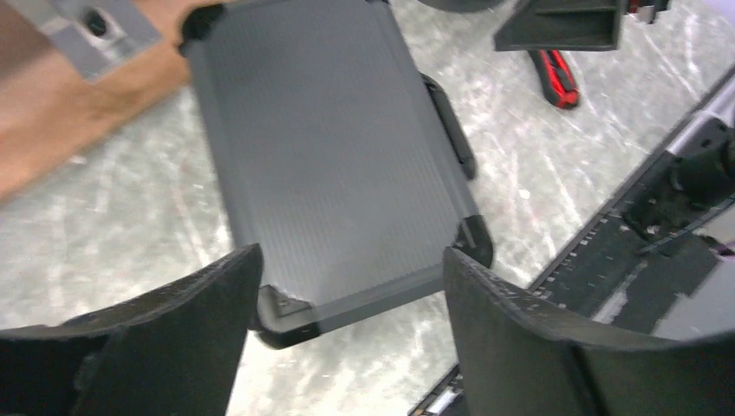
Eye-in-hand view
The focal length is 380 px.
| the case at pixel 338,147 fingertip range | 0.192 metres |
